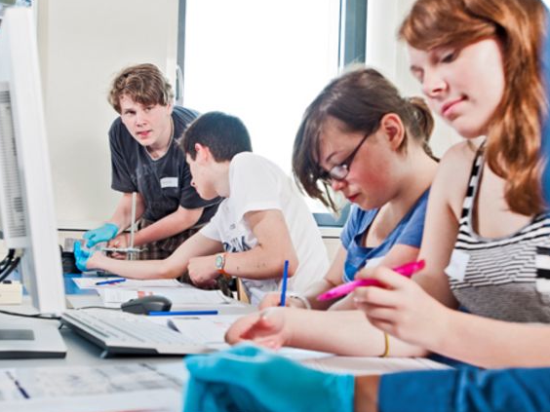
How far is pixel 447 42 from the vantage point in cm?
114

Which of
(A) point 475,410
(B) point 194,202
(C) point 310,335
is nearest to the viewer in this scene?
(A) point 475,410

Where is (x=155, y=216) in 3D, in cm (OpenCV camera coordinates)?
(-51, 5, 317)

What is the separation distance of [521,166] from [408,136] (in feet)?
1.86

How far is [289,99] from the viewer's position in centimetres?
375

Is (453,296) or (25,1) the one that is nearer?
(453,296)

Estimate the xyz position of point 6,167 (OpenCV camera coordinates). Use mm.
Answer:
(-343, -50, 952)

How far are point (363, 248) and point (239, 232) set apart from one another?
0.74m

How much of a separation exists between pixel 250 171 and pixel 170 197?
0.91 meters

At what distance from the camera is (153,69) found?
9.90 ft

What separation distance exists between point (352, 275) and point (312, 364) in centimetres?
71

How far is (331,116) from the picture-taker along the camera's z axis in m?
1.61

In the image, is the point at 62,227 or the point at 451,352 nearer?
the point at 451,352

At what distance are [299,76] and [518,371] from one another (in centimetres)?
328

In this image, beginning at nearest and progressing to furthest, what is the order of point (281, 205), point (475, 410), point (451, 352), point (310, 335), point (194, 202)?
point (475, 410) → point (451, 352) → point (310, 335) → point (281, 205) → point (194, 202)

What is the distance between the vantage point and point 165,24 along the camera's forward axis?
3.38 metres

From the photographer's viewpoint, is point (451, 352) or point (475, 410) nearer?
point (475, 410)

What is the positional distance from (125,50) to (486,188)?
248 centimetres

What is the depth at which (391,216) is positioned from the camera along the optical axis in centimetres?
160

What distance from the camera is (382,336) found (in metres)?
1.08

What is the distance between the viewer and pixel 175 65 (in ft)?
11.3

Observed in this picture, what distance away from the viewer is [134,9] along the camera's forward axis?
3.33 meters

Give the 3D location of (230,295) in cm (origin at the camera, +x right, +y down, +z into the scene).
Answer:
(-15, 30, 243)
